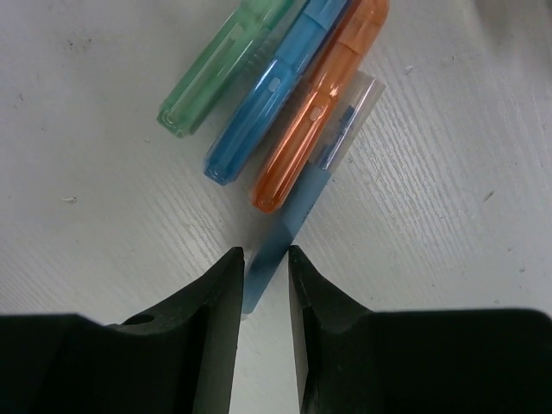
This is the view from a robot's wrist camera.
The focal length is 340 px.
The horizontal offset in the image from the tool tip to the orange highlighter is 3.2 cm right.
Measured sideways from the fingers, the position of the slim blue pen near x=227, y=157 is 1.2 cm left.
In the gripper's forward direction, the gap from the tips to the slim blue pen near x=227, y=157 measures 1.0 cm.
